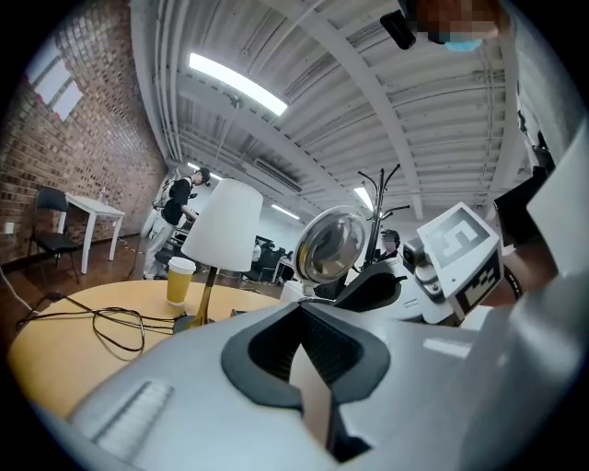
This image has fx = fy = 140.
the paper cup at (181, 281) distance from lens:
0.3m
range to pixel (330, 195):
3.8m
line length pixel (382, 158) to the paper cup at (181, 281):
2.9m
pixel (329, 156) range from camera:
2.5m
